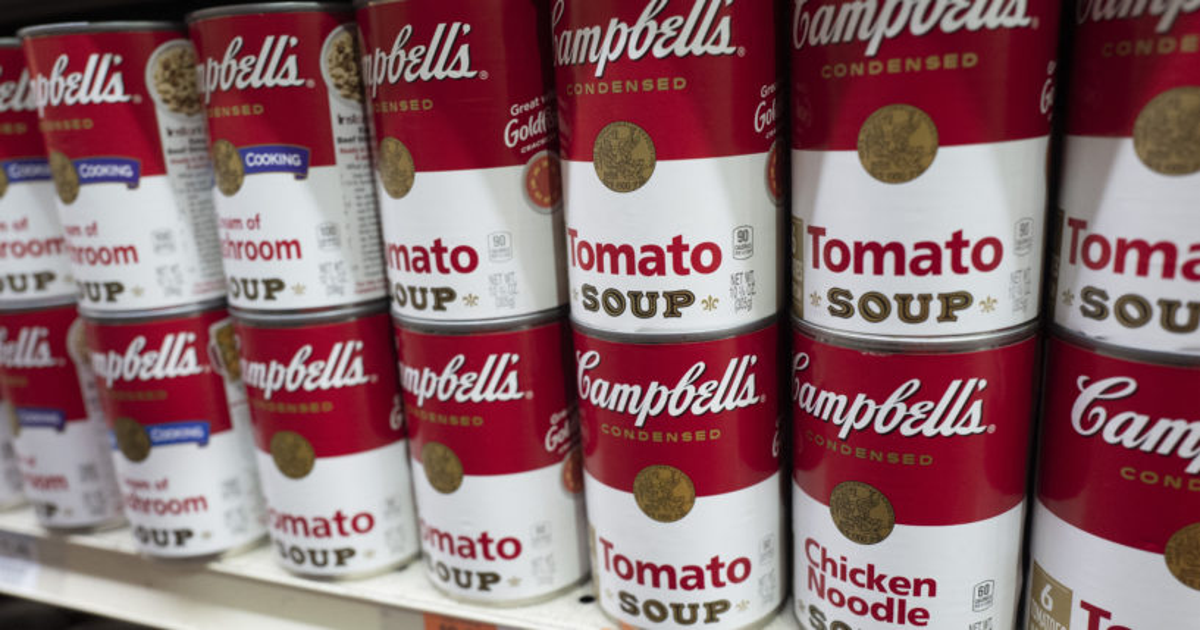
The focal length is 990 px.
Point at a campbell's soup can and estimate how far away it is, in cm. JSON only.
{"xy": [127, 160], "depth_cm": 34.0}
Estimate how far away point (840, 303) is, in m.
0.268
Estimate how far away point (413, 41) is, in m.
0.286
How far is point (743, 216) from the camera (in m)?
0.275
